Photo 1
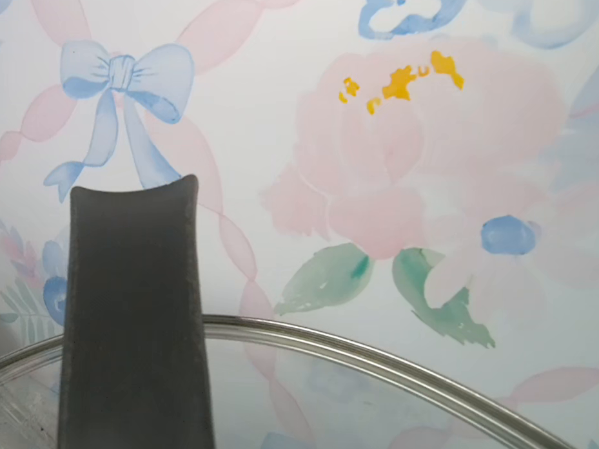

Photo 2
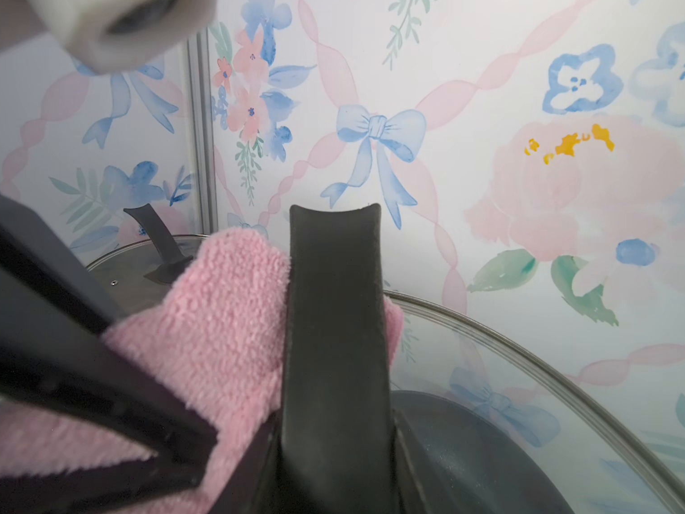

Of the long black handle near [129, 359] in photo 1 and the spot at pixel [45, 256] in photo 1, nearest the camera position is the long black handle near [129, 359] in photo 1.
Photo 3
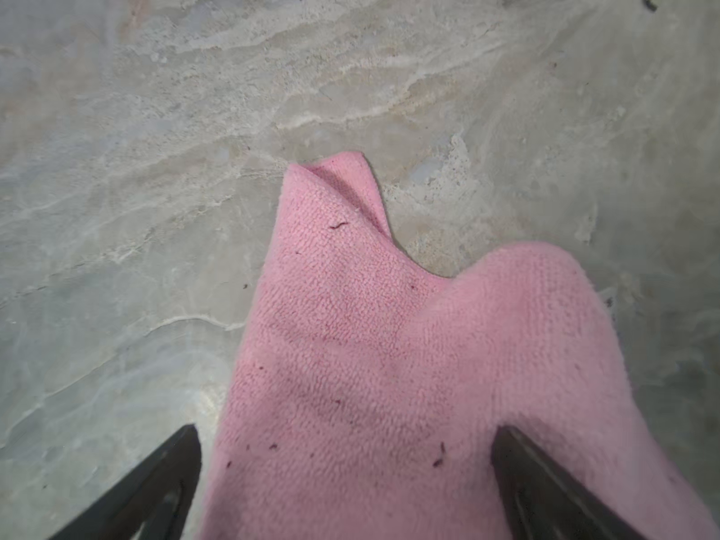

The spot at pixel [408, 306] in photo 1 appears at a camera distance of 39.5 centimetres.
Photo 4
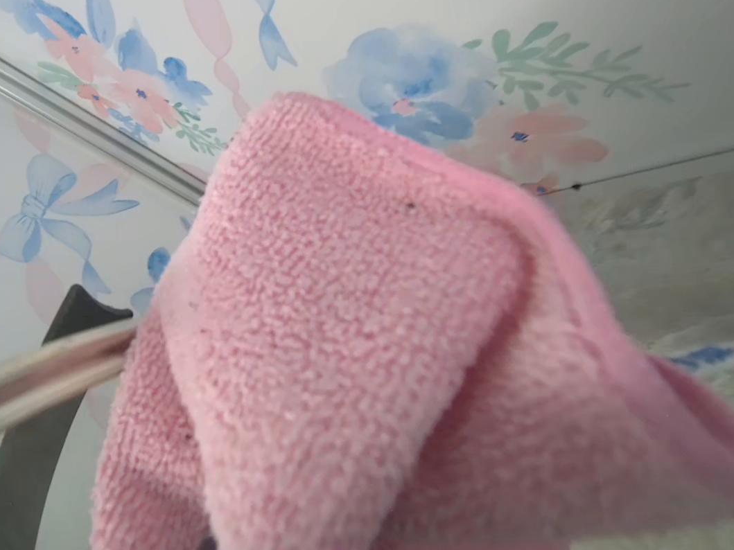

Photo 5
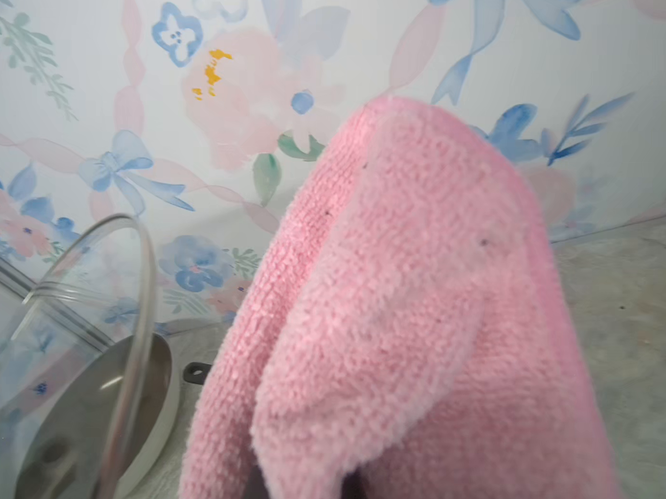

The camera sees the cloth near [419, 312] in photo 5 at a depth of 7.3 centimetres.
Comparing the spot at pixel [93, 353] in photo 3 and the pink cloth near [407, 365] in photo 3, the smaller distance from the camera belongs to the pink cloth near [407, 365] in photo 3.
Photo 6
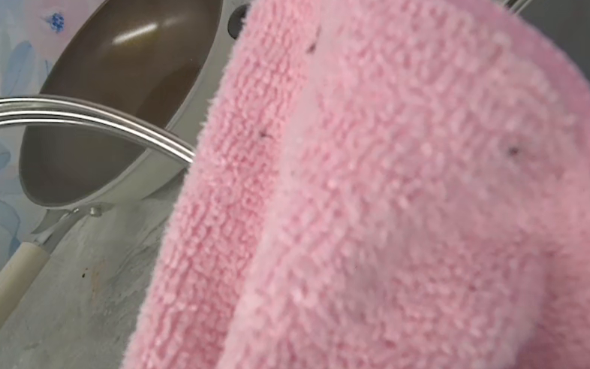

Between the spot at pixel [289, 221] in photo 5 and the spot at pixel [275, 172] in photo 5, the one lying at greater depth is the spot at pixel [275, 172] in photo 5.
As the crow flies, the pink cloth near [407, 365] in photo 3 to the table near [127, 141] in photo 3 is 21.4 centimetres.
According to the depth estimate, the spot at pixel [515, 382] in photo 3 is 9.9 centimetres from the camera.
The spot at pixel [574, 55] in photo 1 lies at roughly 33.8 centimetres from the camera.
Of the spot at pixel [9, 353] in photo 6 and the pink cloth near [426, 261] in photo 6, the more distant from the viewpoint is the spot at pixel [9, 353] in photo 6.
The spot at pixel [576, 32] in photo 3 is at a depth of 18.8 centimetres.
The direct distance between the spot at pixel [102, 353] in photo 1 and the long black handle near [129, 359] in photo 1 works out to 0.6 centimetres.
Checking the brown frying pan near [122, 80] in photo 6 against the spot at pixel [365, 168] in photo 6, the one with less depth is the spot at pixel [365, 168] in photo 6.
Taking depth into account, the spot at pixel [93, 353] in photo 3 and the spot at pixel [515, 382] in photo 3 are 21.4 centimetres apart.
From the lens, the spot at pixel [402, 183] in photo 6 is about 6.9 centimetres away.
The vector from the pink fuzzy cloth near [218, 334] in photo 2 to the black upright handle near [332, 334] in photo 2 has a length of 3.3 centimetres.
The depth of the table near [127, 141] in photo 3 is 19.1 centimetres.
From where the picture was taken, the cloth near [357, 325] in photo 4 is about 7.7 centimetres away.
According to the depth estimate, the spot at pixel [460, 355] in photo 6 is 6.8 centimetres from the camera.
